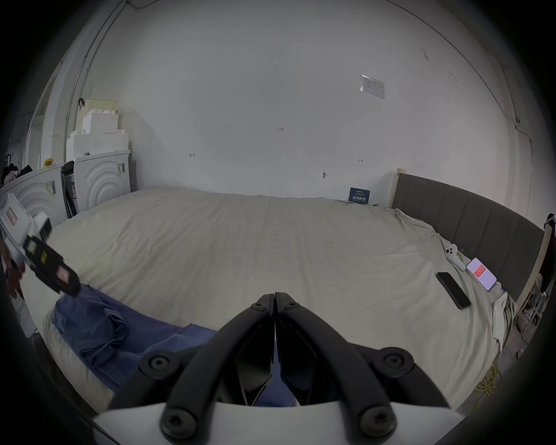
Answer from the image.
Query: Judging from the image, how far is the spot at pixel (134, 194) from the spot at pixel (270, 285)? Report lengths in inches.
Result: Around 44.6 inches
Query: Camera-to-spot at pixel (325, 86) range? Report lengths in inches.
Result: Around 34.0 inches
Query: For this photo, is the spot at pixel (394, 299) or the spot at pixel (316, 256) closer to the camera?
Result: The spot at pixel (394, 299)
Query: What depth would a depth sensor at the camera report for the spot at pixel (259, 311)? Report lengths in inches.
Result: Around 3.2 inches
